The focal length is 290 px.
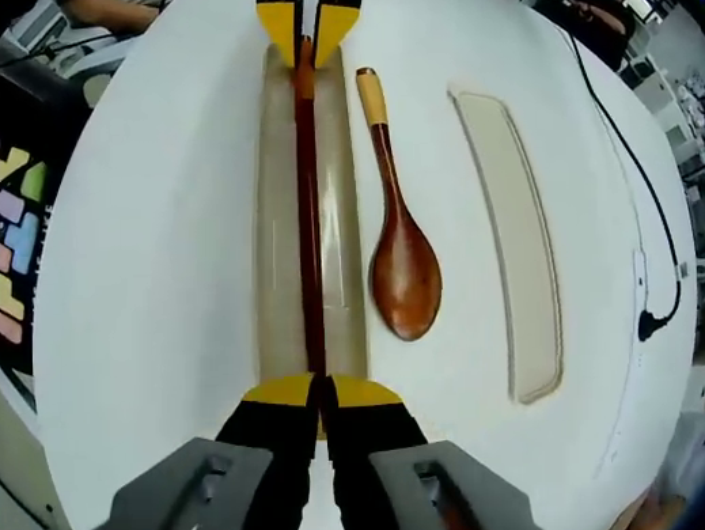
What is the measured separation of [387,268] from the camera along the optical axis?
0.495 feet

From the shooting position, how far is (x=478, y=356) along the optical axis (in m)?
0.159

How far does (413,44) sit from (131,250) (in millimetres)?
270

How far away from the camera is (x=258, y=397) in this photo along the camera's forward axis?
8.1cm

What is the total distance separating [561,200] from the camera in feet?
0.629

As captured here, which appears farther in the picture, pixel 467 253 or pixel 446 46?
pixel 446 46

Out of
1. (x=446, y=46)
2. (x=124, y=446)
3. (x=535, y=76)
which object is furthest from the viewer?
(x=535, y=76)

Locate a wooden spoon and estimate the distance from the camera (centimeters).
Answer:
[398,226], 15.6 centimeters

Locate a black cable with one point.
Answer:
(626, 151)

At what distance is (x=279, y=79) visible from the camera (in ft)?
0.523

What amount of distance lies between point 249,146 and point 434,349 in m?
0.161

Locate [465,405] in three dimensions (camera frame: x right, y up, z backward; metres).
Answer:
(0.071, -0.087, -0.153)

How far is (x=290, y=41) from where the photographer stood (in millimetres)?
119

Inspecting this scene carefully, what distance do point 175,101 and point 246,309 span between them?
0.154 metres

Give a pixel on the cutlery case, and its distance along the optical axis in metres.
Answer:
[345,233], 0.154 metres

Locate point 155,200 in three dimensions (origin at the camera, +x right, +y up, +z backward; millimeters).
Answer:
(-117, 37, -138)

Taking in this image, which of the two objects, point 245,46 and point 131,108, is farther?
point 245,46

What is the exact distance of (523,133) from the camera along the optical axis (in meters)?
0.195

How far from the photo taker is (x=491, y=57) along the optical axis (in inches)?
8.20

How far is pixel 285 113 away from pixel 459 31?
8.67 inches

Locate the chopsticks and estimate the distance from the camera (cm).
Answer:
(309, 205), 14.9 cm
